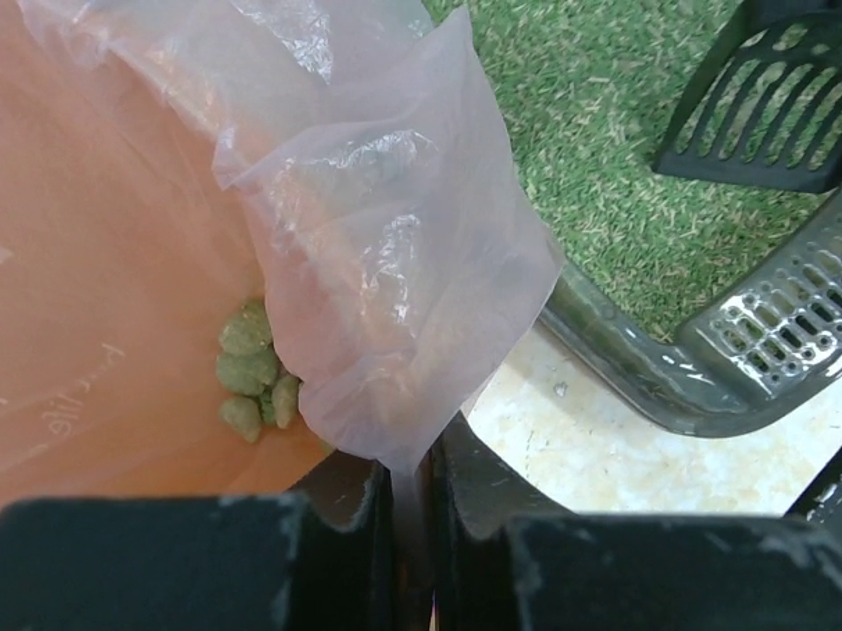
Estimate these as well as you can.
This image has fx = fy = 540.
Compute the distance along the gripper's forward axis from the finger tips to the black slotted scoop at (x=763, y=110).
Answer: 16.1 cm.
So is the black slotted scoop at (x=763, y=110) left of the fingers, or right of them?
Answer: Right.
